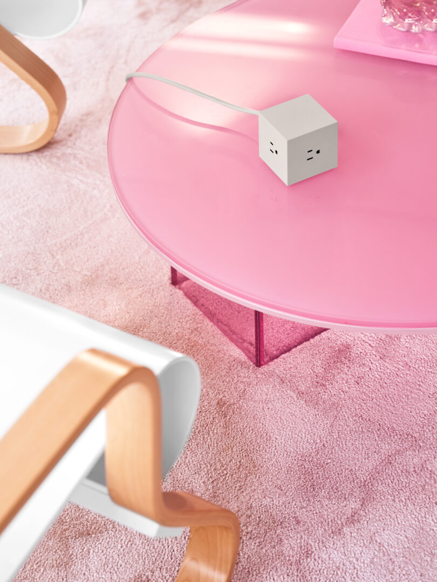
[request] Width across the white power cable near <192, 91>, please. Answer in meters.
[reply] approx. 0.007 m
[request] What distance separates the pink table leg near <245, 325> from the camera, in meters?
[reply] approx. 1.907 m
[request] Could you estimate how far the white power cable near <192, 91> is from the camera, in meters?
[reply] approx. 1.697 m
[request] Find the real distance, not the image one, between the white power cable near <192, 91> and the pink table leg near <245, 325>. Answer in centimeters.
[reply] approx. 49.0 cm
